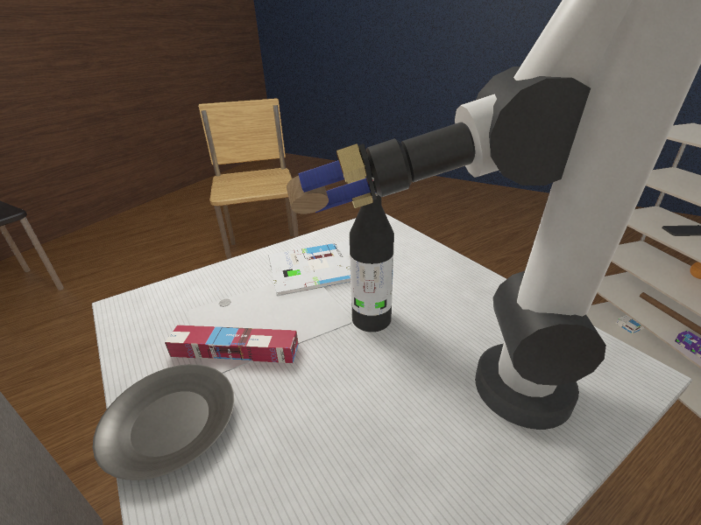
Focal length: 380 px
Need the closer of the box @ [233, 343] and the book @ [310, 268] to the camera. The box.
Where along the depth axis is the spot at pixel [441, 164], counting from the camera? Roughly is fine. Approx. 0.42 m.
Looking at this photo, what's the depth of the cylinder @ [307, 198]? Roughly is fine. Approx. 0.42 m.
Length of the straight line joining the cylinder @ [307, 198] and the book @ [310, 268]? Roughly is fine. Approx. 0.45 m.
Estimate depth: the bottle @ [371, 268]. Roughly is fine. Approx. 0.62 m.
